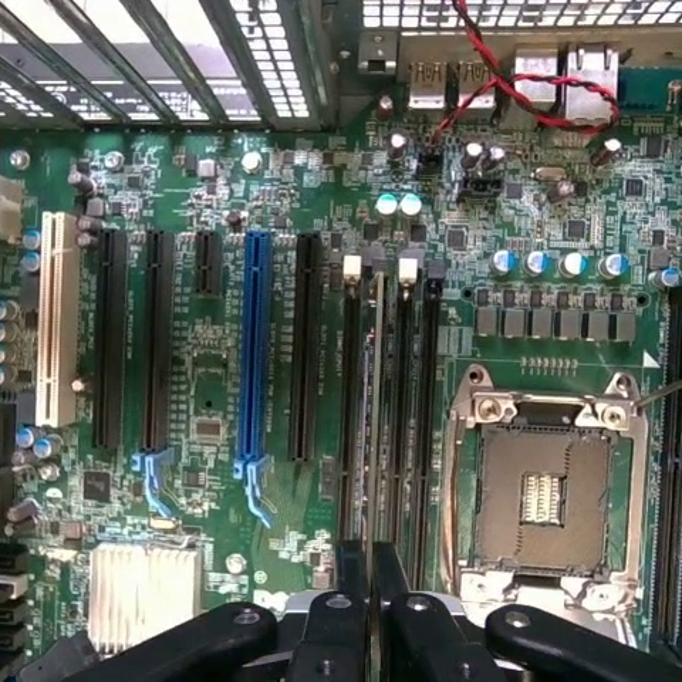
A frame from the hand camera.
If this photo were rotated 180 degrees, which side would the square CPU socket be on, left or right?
left
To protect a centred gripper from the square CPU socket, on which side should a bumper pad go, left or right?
right
